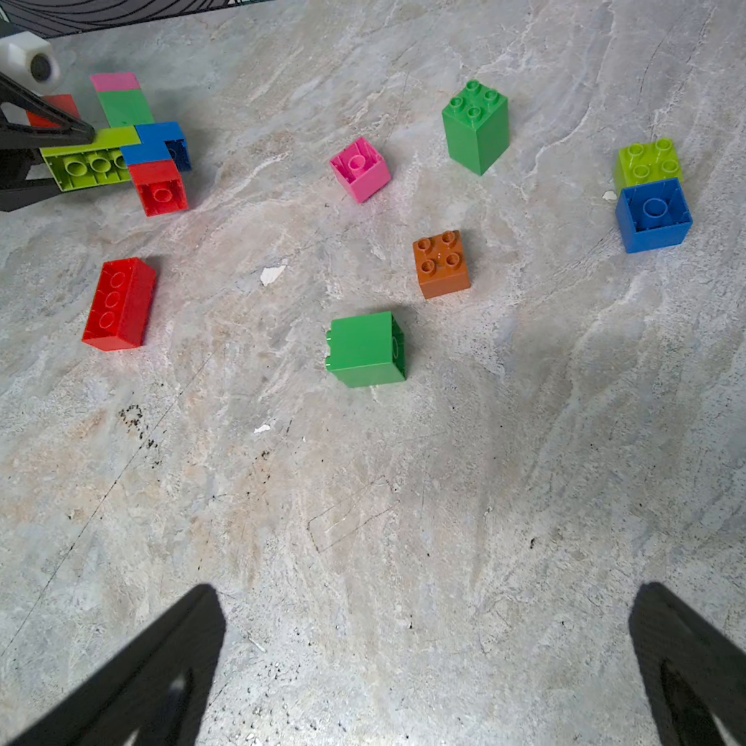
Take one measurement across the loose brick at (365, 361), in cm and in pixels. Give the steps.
Physical span ≈ 4.2 cm
Edge pixels: (360, 316), (369, 386)
Span in the image = √((369 - 360)² + (386 - 316)²) = 71 px
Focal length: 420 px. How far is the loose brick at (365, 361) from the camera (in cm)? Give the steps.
Depth = focal length · physical span / span in the image = 420 · 4.2 / 71 = 24.8 cm
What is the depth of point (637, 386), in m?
0.244
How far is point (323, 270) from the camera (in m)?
0.315
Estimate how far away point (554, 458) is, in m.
0.240
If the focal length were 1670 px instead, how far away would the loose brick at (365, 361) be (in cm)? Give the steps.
Depth = focal length · physical span / span in the image = 1670 · 4.2 / 71 = 98.8 cm
